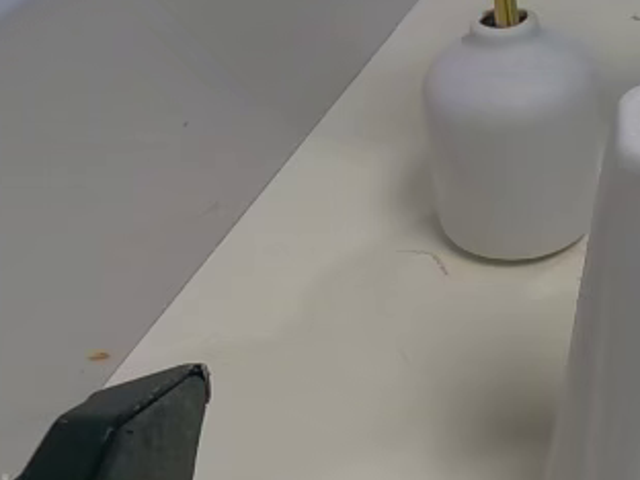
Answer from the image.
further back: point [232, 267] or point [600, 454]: Point [232, 267].
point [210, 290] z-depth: 0.381 m.
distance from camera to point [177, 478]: 0.089 m.
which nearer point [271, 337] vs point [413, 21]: Point [271, 337].
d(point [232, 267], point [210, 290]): 0.017 m.
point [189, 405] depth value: 0.096 m.
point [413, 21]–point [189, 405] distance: 0.511 m.
